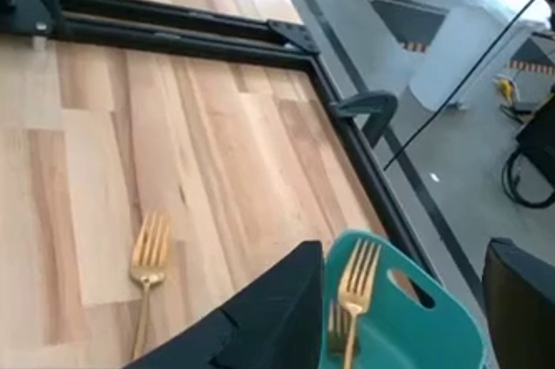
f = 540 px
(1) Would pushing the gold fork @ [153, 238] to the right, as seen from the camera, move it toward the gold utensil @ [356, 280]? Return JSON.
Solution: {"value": "yes"}
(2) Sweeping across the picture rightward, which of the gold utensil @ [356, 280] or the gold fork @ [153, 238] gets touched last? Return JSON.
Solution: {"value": "the gold utensil"}
